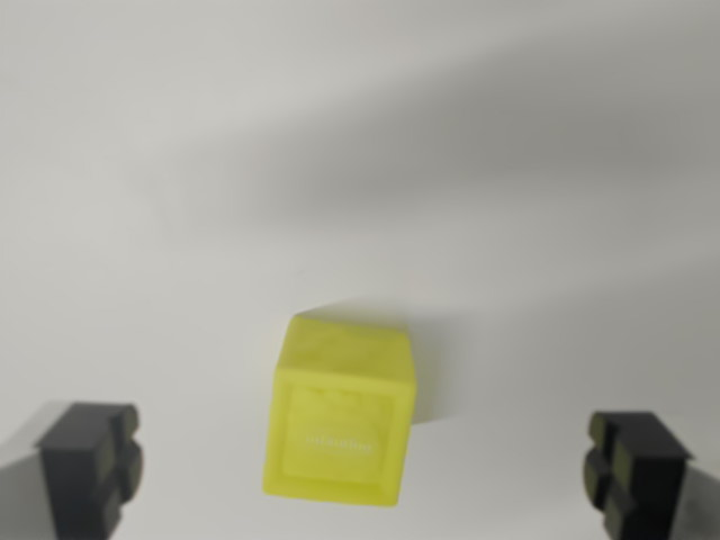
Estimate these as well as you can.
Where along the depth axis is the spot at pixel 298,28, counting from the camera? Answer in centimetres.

22.8 cm

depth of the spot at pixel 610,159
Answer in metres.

0.243 m

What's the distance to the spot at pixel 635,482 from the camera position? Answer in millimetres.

91 mm

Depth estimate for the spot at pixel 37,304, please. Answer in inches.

10.2 in

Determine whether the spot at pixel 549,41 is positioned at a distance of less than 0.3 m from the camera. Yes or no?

yes

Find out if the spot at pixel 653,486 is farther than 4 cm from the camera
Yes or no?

yes

